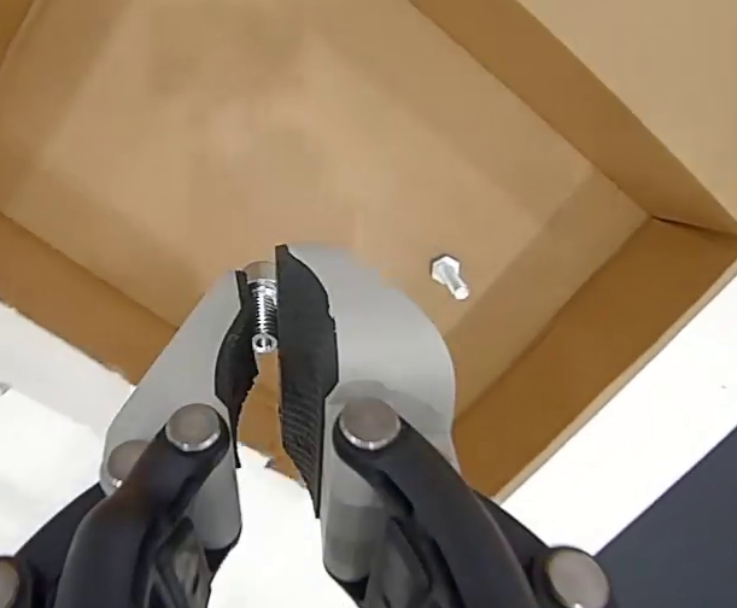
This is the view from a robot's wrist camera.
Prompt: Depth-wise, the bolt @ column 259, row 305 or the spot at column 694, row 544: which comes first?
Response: bolt @ column 259, row 305

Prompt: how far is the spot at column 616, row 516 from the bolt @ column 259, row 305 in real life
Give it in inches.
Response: 13.6

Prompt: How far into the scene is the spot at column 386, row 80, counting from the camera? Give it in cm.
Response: 27.2

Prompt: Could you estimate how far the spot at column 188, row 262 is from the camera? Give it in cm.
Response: 29.5

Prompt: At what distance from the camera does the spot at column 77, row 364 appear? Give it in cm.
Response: 24.0

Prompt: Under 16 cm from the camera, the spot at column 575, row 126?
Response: No

